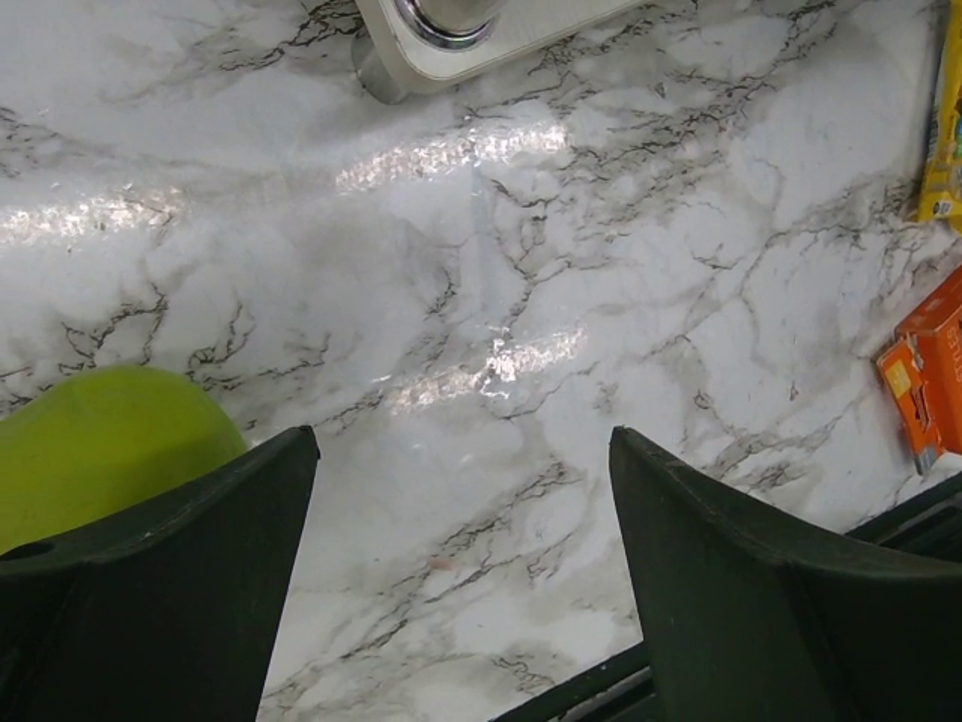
To set a sponge in the same half of the image as the green fruit at x=114, y=436, should the robot put it in the left or right half?
Options: right | left
left
Would moving the green fruit at x=114, y=436 rightward in the camera view bring it horizontally closer to the orange pack?
Options: yes | no
yes
To protect a centred gripper from the orange pack, on which side should a bumper pad go, right or left?
Options: right | left
right
